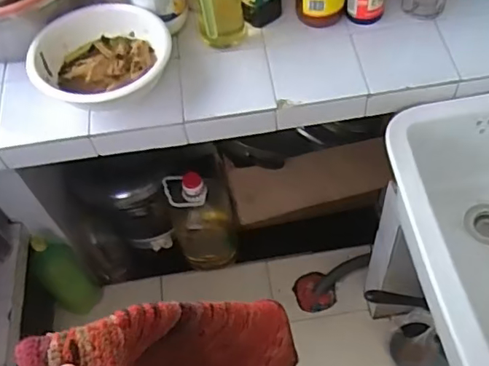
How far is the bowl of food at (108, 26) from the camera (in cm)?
87.3
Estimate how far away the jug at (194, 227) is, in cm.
137.5
